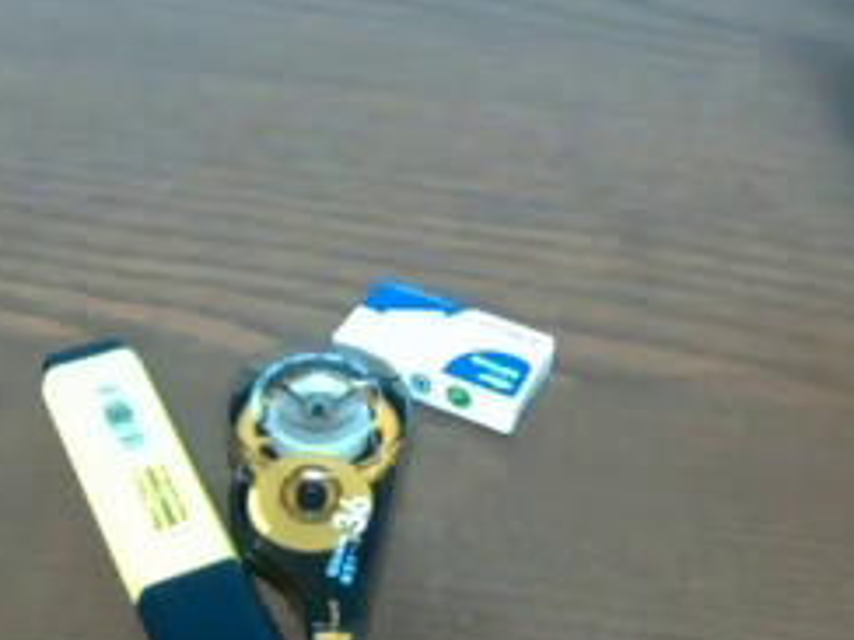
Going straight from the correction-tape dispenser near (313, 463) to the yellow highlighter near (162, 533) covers 4.0 centimeters.
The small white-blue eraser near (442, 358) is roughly 3.0 centimeters across.
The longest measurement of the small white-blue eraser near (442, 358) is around 5.5 centimeters.
